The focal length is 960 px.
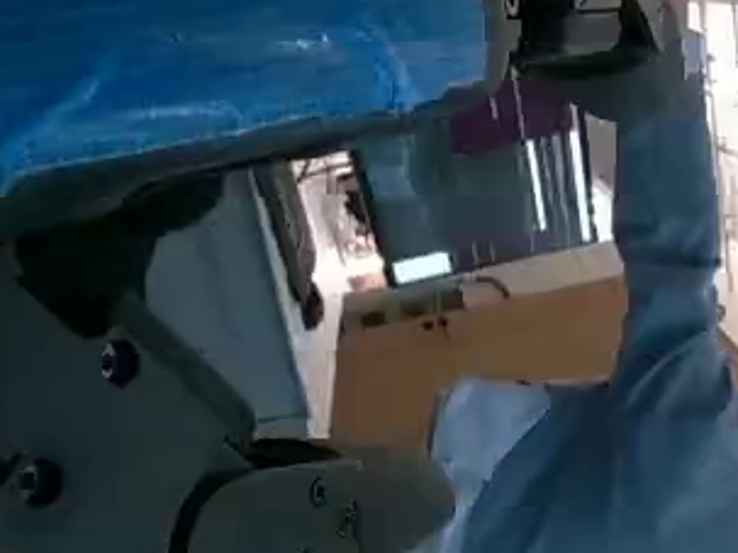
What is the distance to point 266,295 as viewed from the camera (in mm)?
1125

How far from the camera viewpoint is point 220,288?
1117mm

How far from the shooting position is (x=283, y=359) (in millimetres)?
1125

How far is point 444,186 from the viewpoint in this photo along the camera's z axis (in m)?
1.38

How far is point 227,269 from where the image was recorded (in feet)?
3.67

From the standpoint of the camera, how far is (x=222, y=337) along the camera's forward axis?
1115 millimetres
